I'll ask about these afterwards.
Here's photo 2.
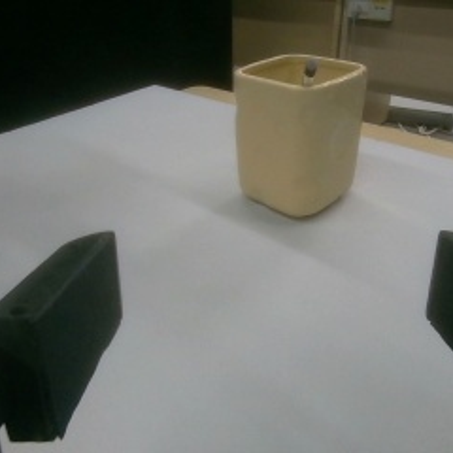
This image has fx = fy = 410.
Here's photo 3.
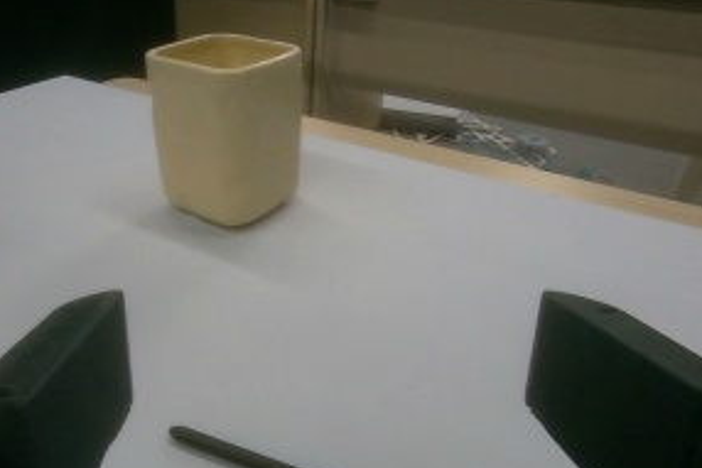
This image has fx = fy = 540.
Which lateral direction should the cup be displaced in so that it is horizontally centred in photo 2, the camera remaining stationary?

left

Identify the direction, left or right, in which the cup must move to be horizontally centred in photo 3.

right

